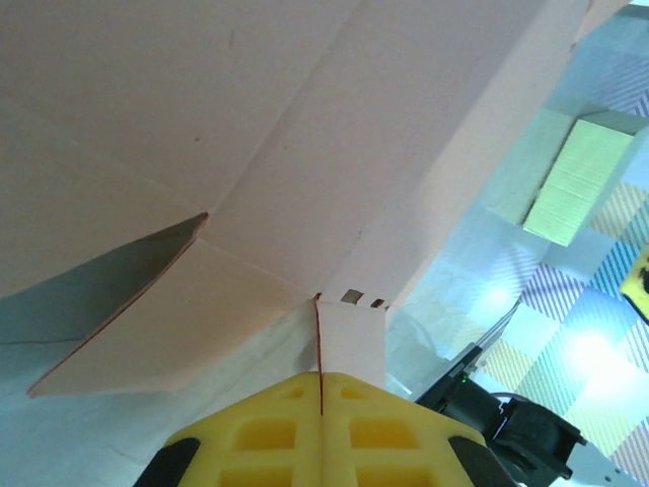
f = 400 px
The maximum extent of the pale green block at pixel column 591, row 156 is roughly four inches.
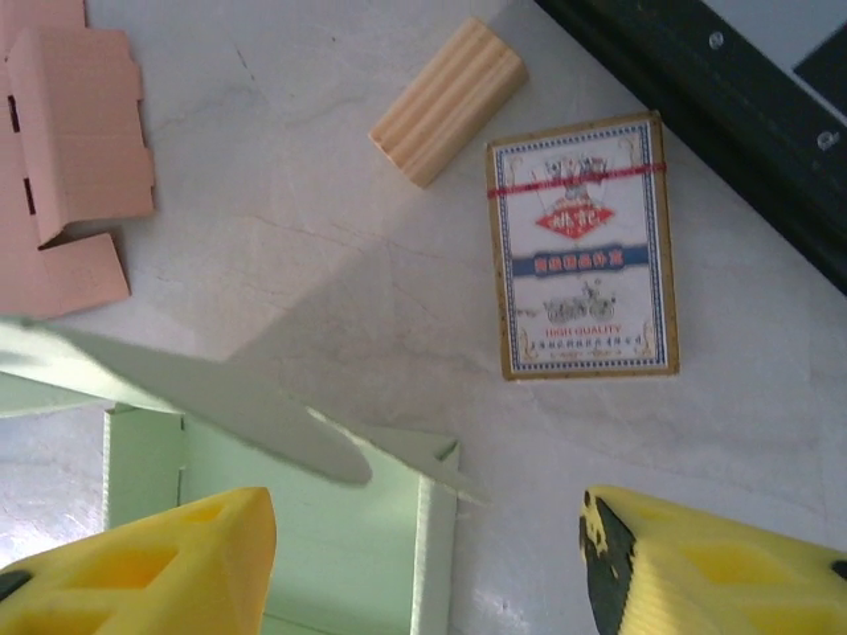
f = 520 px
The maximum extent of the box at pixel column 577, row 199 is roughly three inches.
